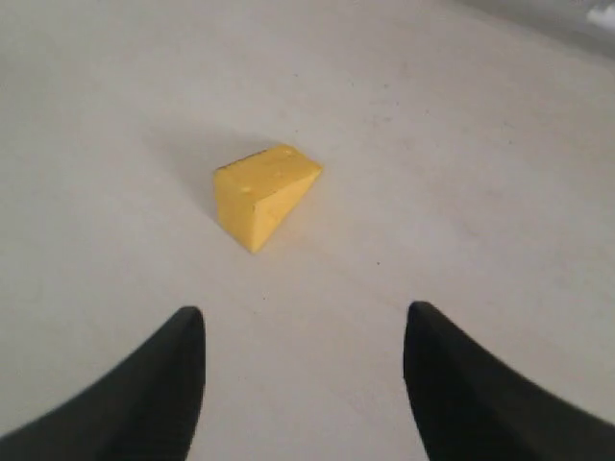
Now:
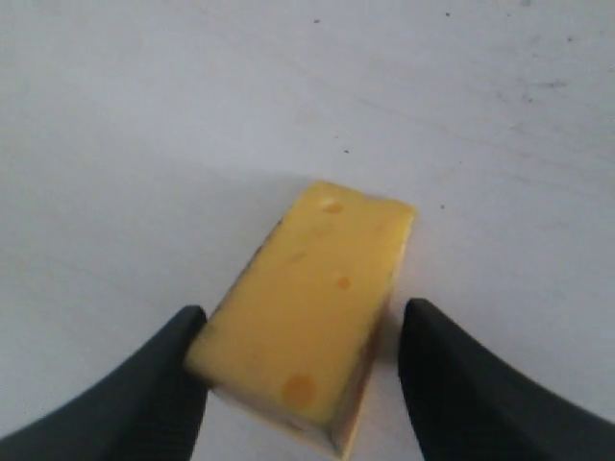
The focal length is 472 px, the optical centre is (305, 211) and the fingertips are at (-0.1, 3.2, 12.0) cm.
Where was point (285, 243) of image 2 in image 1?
[265, 157]
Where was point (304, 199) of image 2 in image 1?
[278, 147]
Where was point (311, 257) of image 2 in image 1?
[273, 165]
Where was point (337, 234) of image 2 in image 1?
[287, 162]
